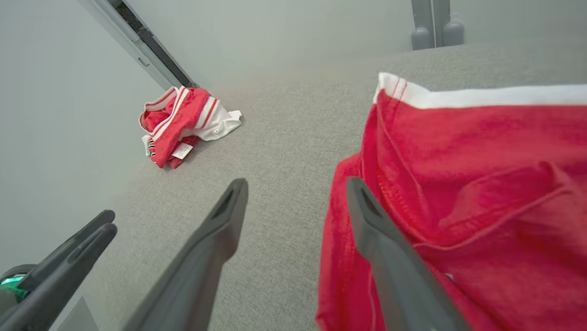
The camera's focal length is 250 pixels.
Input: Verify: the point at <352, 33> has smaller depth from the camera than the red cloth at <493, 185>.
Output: No
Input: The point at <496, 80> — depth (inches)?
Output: Somewhere near 8.9in.
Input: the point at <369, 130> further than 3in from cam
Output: Yes
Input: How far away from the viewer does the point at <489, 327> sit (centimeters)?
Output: Maybe 10.0cm.
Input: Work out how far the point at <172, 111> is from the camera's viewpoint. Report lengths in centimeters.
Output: 40.7cm from the camera.
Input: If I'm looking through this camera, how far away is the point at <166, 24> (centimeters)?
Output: Its depth is about 95.3cm.
